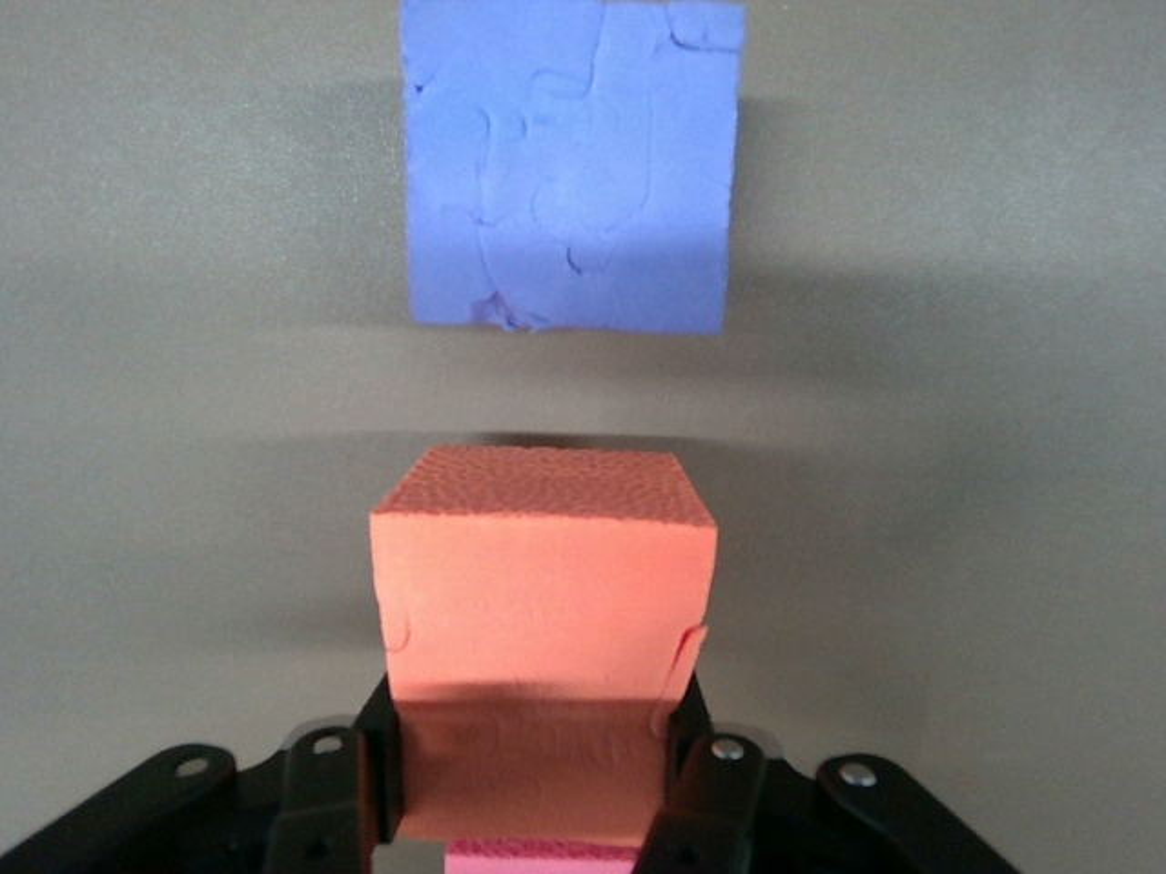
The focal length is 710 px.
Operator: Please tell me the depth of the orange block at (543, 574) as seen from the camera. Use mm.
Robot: 120 millimetres.
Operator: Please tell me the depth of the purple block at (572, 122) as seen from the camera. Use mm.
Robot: 130 millimetres.
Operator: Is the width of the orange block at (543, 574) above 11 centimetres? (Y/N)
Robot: N
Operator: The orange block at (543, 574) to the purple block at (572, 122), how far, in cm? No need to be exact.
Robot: They're about 8 centimetres apart.
